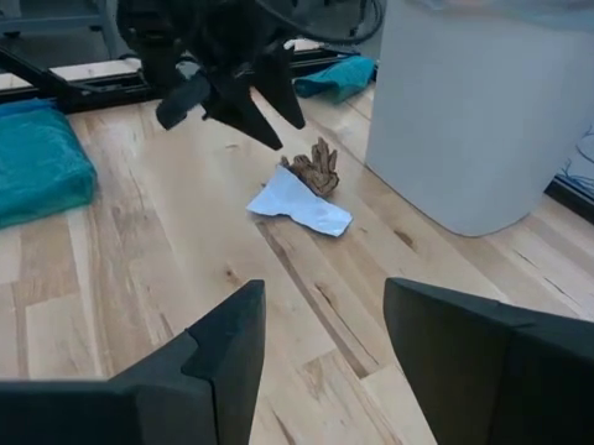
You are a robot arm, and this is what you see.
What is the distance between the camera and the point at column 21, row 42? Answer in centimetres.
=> 262.2
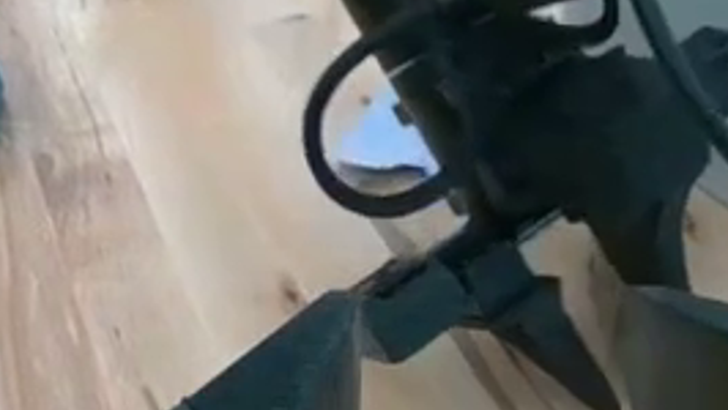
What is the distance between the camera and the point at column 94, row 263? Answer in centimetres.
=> 40.1
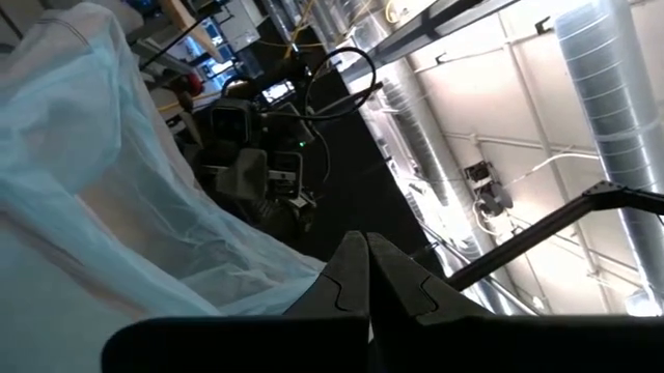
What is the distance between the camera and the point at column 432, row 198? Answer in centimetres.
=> 476.9
